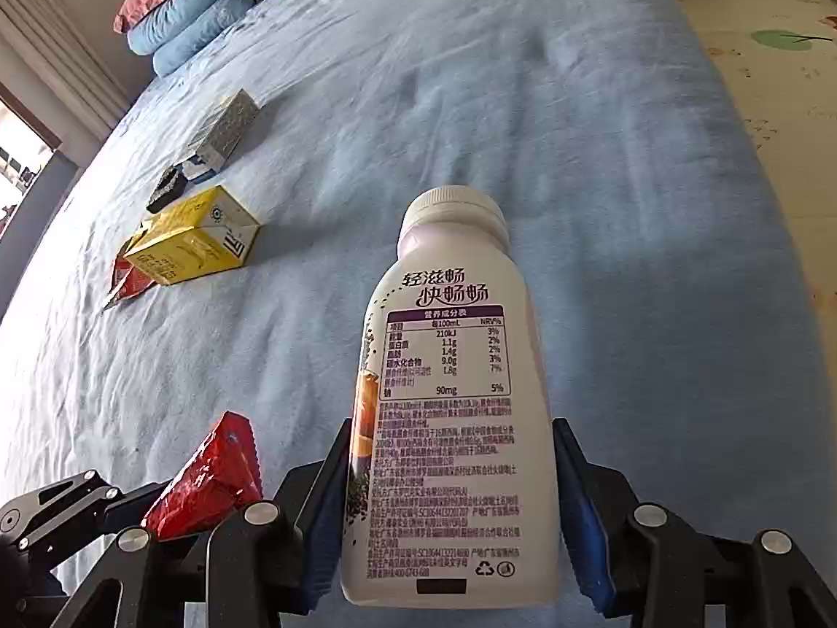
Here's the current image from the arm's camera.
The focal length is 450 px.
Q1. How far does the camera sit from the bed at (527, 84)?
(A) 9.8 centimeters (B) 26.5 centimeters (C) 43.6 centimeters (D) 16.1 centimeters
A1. B

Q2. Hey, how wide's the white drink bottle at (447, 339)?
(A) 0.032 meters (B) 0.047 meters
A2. B

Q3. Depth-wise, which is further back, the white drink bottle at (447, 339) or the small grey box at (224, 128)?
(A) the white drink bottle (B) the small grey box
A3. B

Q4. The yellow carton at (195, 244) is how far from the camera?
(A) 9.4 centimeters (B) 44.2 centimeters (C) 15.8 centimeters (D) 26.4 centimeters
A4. D

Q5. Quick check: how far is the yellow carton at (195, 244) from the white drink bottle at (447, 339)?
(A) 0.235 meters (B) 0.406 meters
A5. A

